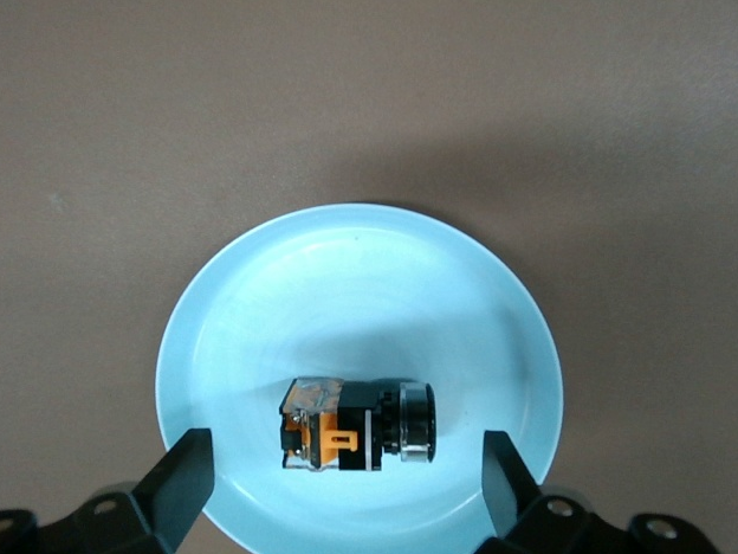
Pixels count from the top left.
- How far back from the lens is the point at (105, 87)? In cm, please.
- approximately 20.8 centimetres
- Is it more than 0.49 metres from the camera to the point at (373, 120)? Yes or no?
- no
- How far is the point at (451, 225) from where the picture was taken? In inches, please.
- approximately 8.2 inches
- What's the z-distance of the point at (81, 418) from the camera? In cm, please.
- approximately 23.9 centimetres
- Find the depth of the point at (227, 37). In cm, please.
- approximately 20.0 centimetres
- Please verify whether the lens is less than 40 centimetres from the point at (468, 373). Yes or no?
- yes
